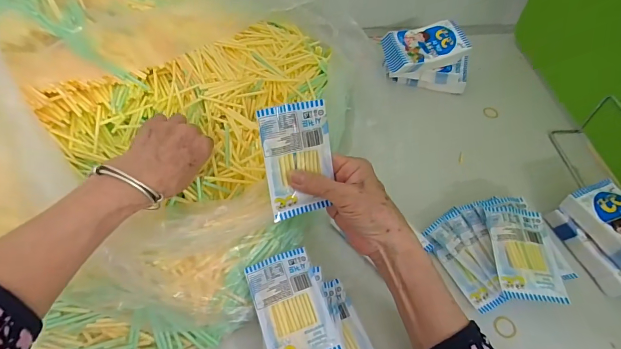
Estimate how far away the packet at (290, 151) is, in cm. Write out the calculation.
Opposite edges: (290, 103), (308, 212)
Real size ≈ 10.2 cm
Apparent size = √((308 - 290)² + (212 - 103)²) = 110 px
Focal length ≈ 350 px
Depth = focal length · real size / apparent size = 350 · 10.2 / 110 = 32.5 cm
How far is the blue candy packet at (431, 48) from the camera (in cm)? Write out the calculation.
Opposite edges: (384, 59), (469, 41)
Real size ≈ 13.4 cm
Apparent size = √((469 - 384)² + (59 - 41)²) = 87 px
Depth = focal length · real size / apparent size = 350 · 13.4 / 87 = 53.9 cm
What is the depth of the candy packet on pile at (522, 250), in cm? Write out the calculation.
Opposite edges: (484, 207), (568, 304)
Real size ≈ 13.8 cm
Apparent size = √((568 - 484)² + (304 - 207)²) = 128 px
Depth = focal length · real size / apparent size = 350 · 13.8 / 128 = 37.7 cm
